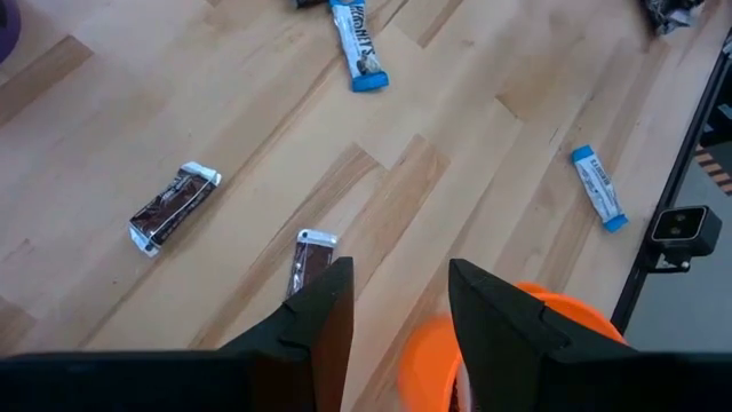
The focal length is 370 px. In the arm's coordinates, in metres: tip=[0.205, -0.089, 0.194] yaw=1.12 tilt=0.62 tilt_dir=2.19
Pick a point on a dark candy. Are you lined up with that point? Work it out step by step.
Dark candy: pixel (310, 261)
Where the gripper would land if it went straight down: (301, 277)
Error right in the image ≈ 0.005 m
Error up in the image ≈ 0.012 m
Image right, in the arm's axes = (cos(yaw), sin(yaw)) = (cos(1.12), sin(1.12)) = (0.436, 0.900)
Image up, in the arm's axes = (-sin(yaw), cos(yaw)) = (-0.900, 0.436)
Move = error right × image right + error up × image up = 0.005 × (0.436, 0.900) + 0.012 × (-0.900, 0.436) = (-0.009, 0.010) m
Target = tip + move = (0.205, -0.089) + (-0.009, 0.010) = (0.196, -0.079) m
Length of the move = √((-0.009)² + 0.010²) = 0.013 m
Lined up (within 0.02 m)? 0.013 < 0.02, so yes
